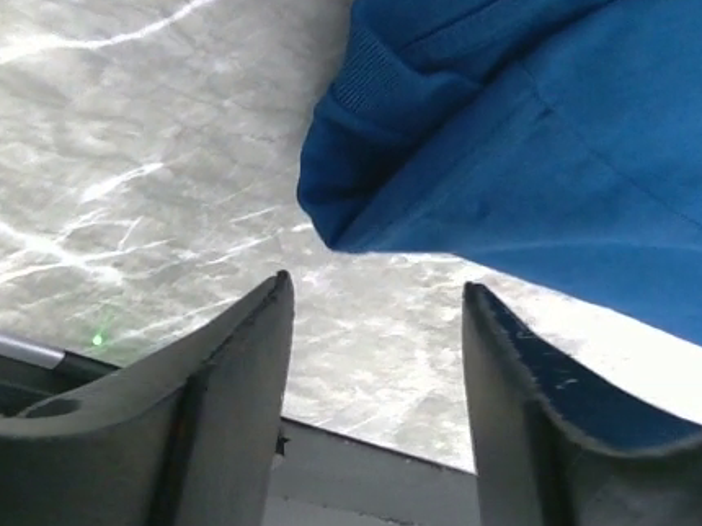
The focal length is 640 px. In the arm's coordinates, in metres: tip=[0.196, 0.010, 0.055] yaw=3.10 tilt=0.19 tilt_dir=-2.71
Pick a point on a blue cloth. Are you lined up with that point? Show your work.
Blue cloth: pixel (675, 141)
Where the gripper would land: (361, 195)
Offset right in the image ≈ 0.092 m
Offset up in the image ≈ 0.003 m
Image right, in the arm's axes = (cos(yaw), sin(yaw)) = (cos(3.10), sin(3.10)) = (-0.999, 0.042)
Image up, in the arm's axes = (-sin(yaw), cos(yaw)) = (-0.042, -0.999)
Move = offset right × image right + offset up × image up = 0.092 × (-0.999, 0.042) + 0.003 × (-0.042, -0.999) = (-0.092, 0.001) m
Target = tip + move = (0.196, 0.010) + (-0.092, 0.001) = (0.104, 0.011) m
Length of the move = √((-0.092)² + 0.001²) = 0.092 m
Lined up (within 0.02 m)? 0.092 ≥ 0.02, so no
